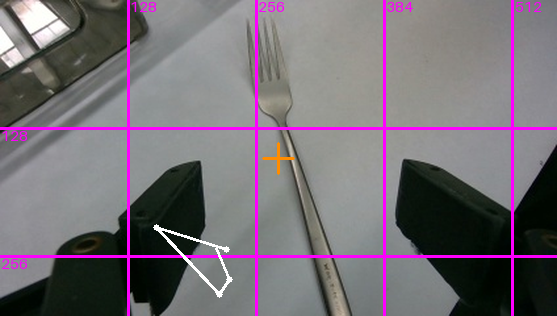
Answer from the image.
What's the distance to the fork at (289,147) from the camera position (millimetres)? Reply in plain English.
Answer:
Its depth is about 179 mm.
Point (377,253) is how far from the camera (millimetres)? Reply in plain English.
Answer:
Somewhere near 168 mm.
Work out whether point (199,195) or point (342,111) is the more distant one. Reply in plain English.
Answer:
I'd go with point (342,111).
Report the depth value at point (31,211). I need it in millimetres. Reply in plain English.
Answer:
Roughly 159 mm from the viewpoint.
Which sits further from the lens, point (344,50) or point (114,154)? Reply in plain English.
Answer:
The more distant is point (344,50).
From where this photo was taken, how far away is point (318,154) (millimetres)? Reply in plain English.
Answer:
The depth is 182 mm.
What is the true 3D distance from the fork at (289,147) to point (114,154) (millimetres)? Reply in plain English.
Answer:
Best guess: 106 mm.
